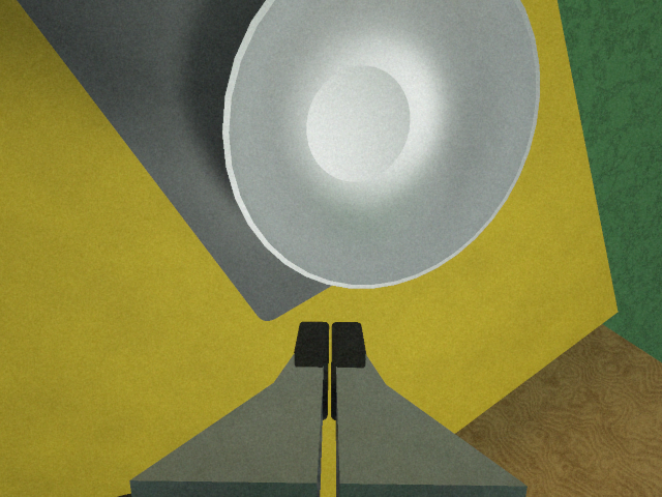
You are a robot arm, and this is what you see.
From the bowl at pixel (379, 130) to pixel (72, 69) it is 8 in.
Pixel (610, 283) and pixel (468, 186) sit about 12 in from each other.
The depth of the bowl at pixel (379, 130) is 11 in.
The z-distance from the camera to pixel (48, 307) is 10 in.
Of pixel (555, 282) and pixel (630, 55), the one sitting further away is pixel (630, 55).
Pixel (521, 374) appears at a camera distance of 19 in.
